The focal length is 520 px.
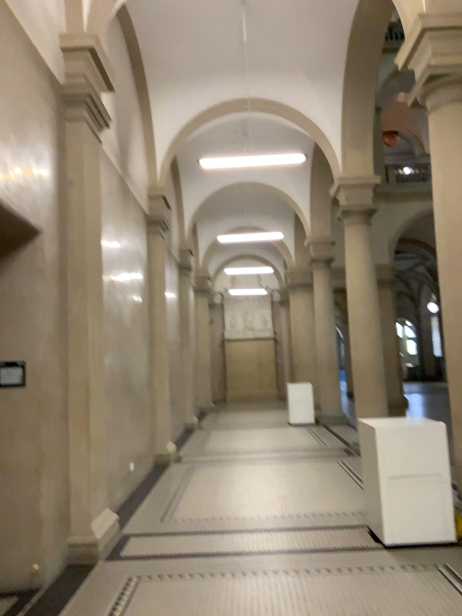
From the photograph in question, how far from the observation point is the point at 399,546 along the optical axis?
4211mm

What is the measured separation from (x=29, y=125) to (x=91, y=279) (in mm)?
1449

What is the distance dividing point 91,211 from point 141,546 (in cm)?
306

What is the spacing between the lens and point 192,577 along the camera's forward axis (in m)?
3.81

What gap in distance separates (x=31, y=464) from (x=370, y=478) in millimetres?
2794

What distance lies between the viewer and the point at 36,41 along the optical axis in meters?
4.10

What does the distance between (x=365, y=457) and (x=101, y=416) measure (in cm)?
245

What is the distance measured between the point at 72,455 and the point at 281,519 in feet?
6.56

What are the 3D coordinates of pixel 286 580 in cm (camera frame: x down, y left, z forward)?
(196, -39, 369)

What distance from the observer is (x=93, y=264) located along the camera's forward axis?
4867mm

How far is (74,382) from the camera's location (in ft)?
14.9

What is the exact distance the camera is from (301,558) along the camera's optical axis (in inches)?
159

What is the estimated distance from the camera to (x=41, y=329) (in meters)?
4.09

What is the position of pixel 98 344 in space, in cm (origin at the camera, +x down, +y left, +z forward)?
(36, 126, 488)

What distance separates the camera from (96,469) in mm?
4734

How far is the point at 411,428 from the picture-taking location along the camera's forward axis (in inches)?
175

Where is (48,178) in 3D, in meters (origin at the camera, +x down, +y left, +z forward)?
(-1.07, 1.54, 4.30)

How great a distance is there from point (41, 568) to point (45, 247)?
2.46m
